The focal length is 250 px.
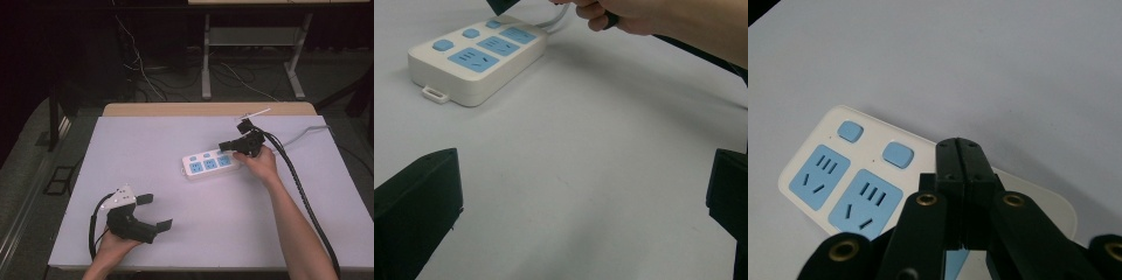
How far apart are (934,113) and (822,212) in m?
0.097

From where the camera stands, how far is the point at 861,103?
0.215m

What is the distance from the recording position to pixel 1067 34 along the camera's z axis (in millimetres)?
178

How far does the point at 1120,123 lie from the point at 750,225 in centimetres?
26.0

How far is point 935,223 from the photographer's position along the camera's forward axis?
0.061 metres

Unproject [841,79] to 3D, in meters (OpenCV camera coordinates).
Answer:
(-0.088, -0.057, 0.239)

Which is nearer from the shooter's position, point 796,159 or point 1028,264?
point 1028,264

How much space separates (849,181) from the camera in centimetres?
14.5

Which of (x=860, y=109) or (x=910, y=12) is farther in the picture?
(x=910, y=12)

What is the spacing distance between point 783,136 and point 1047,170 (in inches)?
8.65

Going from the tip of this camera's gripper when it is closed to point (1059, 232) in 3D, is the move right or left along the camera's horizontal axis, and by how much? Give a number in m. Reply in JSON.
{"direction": "right", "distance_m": 0.022}

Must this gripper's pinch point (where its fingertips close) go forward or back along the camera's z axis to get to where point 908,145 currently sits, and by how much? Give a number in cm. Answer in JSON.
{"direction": "forward", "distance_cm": 3.0}

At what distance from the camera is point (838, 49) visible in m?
0.265

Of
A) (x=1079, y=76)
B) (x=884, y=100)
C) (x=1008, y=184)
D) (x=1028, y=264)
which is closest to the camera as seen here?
(x=1028, y=264)

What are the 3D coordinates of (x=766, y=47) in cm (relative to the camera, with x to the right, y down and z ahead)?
(-21.9, -12.0, 32.2)

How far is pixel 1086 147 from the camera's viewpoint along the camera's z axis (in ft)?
0.459

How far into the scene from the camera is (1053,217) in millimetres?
104

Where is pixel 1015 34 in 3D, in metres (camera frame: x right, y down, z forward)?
(0.061, -0.081, 0.194)

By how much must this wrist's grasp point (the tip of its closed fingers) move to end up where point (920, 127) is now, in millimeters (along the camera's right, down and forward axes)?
(-17, -15, 71)

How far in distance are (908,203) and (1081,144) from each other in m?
0.115

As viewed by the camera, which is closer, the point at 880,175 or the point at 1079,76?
the point at 880,175

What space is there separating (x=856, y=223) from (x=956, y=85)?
4.62 inches

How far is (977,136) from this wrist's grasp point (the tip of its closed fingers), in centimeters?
5.7

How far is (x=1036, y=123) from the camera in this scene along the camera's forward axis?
0.511 feet

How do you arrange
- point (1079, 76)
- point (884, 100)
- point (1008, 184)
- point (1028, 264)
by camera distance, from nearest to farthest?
point (1028, 264), point (1008, 184), point (1079, 76), point (884, 100)

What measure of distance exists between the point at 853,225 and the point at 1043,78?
0.147 metres

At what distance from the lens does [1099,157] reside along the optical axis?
0.135 metres
